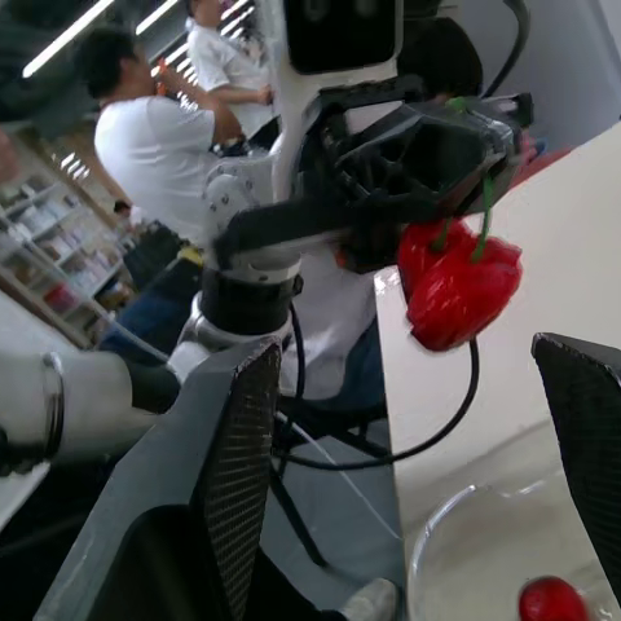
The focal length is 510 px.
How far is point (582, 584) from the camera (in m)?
0.247
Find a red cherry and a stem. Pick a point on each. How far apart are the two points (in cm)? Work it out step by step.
Red cherry: at (546, 598), depth ≈ 23.2 cm
Stem: at (488, 184), depth ≈ 12.0 cm
Offset in the image plane ≈ 17.3 cm
Depth offset = 23.2 - 12.0 = 11.2 cm
Total distance = √(offset in the image plane² + depth offset²) = √(17.3² + 11.2²) = 20.6 cm
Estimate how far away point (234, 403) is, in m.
0.073
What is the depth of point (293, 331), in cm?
37.8
